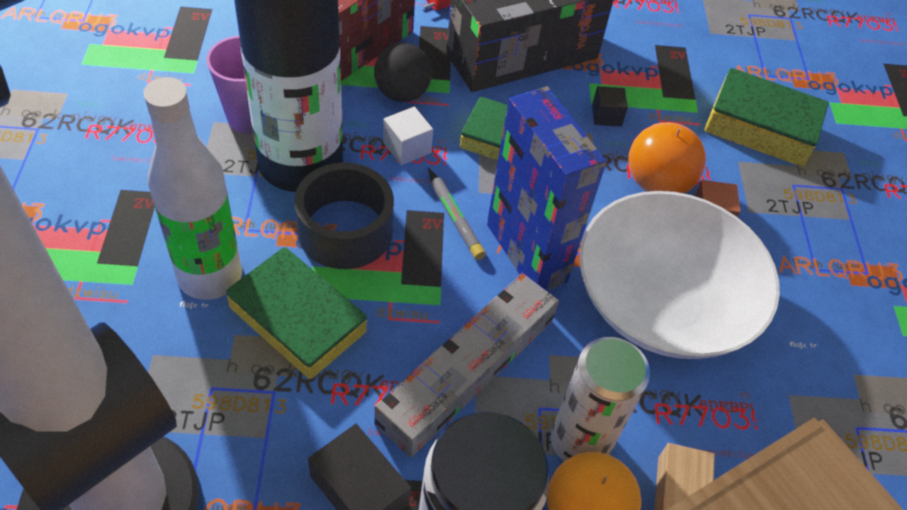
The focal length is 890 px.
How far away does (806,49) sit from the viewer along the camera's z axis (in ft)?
3.611

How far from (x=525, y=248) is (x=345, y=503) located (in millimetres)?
289

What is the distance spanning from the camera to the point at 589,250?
843mm

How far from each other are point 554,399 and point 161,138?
0.393 m

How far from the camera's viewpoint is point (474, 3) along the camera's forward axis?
954 millimetres

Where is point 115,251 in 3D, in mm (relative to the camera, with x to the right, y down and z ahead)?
(-319, -4, 844)

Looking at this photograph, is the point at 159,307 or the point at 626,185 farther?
the point at 626,185

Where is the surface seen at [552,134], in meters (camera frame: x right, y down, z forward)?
(0.081, -0.099, 0.736)

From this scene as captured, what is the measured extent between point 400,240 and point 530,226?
143 millimetres

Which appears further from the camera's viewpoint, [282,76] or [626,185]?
[626,185]

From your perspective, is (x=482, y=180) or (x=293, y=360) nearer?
(x=293, y=360)

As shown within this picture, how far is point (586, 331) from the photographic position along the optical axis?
2.732 ft

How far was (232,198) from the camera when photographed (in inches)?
35.14

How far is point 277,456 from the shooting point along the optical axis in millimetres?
737

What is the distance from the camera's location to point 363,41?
99.1cm

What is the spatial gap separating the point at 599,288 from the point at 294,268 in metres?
0.285

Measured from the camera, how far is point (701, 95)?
3.403ft
